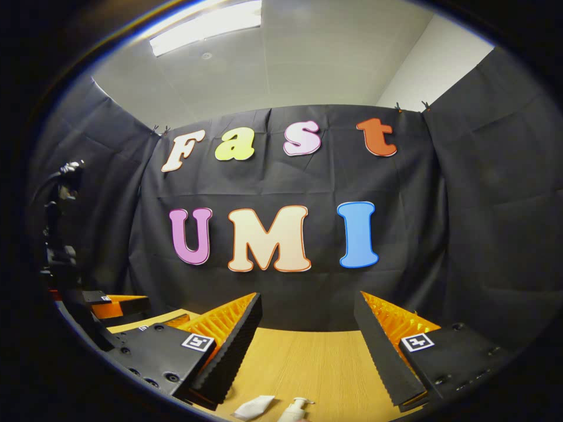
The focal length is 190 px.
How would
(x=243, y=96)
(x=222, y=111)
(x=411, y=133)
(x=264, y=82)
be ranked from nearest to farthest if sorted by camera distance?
(x=411, y=133) → (x=264, y=82) → (x=243, y=96) → (x=222, y=111)

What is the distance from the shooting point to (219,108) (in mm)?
2510

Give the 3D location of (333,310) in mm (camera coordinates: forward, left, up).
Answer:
(696, -215, -502)

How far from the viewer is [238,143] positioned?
1.00m

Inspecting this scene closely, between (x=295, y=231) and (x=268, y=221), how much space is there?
0.425 ft

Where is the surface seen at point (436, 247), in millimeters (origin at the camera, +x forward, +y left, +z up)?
(634, -710, -192)

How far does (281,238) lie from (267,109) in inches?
36.50

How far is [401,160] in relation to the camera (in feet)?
2.57

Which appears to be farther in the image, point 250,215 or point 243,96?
point 243,96

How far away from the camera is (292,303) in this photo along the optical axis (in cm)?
73.7

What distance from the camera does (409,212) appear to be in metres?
0.71

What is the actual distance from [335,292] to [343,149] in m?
0.78

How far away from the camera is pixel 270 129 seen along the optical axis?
1.01 meters

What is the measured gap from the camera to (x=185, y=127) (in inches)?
46.65

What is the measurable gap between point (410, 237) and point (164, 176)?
142.9 centimetres

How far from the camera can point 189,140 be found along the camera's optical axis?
3.579ft

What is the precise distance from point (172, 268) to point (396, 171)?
1.31 metres

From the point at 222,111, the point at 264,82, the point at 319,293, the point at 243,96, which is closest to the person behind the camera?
the point at 319,293

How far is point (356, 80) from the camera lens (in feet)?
5.61

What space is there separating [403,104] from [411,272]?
1793 mm

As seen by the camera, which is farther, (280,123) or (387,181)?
(280,123)

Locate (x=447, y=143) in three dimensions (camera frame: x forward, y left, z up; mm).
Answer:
(630, -841, 424)

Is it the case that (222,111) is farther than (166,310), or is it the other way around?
(222,111)
